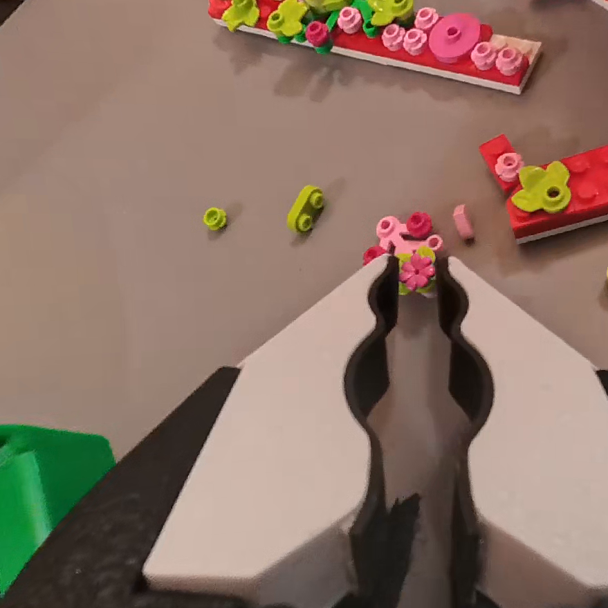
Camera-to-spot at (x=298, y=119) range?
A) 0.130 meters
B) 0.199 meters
B)
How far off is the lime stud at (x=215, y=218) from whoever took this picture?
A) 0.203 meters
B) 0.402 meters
A)
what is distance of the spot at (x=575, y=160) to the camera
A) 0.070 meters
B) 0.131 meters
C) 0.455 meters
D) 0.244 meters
B)
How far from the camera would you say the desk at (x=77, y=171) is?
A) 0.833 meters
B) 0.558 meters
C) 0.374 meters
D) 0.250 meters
D)
